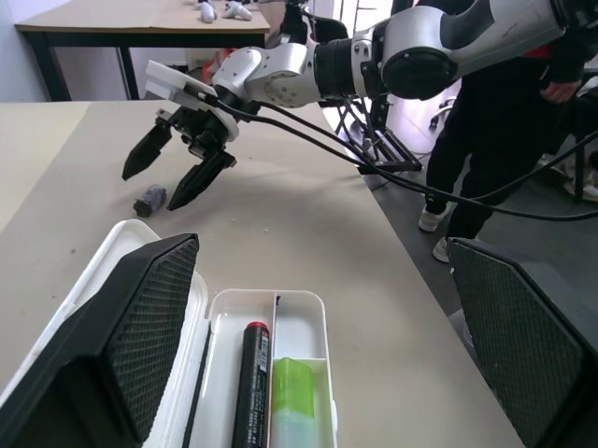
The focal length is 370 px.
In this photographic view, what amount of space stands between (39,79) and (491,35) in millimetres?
1154

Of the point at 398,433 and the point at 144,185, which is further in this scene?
the point at 144,185

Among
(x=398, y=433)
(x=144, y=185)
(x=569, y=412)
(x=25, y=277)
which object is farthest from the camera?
(x=144, y=185)

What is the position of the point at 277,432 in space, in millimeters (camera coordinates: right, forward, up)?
(-13, 209, -118)

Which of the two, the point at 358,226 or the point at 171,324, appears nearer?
the point at 171,324

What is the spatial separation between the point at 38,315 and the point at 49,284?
0.033 metres

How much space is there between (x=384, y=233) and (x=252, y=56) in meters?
0.229

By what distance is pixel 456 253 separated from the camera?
0.327ft

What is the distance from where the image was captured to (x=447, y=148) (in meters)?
1.336

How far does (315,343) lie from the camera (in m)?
0.264

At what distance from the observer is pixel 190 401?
8.81 inches

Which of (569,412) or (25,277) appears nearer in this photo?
(569,412)

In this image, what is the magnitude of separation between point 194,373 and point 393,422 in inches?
5.05

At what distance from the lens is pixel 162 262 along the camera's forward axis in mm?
77

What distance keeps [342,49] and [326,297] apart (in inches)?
9.20

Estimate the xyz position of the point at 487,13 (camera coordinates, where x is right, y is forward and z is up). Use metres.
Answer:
(0.148, 0.283, 0.169)

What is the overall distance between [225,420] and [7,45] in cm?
110.4

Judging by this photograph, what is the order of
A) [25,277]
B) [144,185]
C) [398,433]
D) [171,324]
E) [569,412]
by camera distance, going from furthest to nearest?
[144,185] > [25,277] > [398,433] > [171,324] > [569,412]

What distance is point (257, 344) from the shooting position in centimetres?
25.3

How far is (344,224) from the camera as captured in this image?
38.2 cm

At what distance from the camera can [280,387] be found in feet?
0.747

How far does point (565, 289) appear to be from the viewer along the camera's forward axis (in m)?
0.068

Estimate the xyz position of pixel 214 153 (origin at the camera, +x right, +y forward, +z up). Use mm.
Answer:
(-88, 384, 78)
